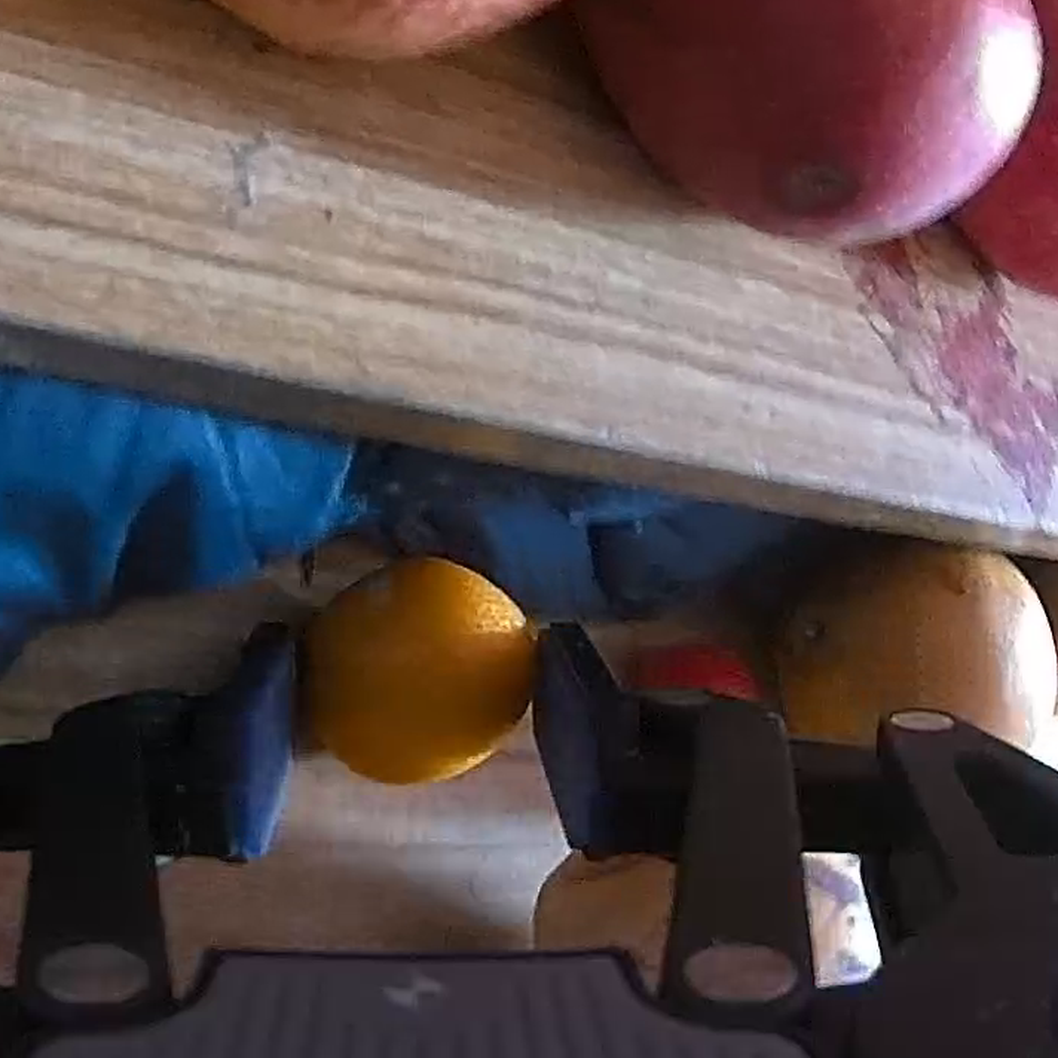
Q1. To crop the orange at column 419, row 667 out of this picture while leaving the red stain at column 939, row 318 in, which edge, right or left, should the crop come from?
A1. Left.

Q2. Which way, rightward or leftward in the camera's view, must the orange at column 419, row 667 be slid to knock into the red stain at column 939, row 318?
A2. Rightward.

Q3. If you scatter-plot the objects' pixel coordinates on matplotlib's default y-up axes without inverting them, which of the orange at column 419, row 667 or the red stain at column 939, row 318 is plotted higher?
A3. The orange.

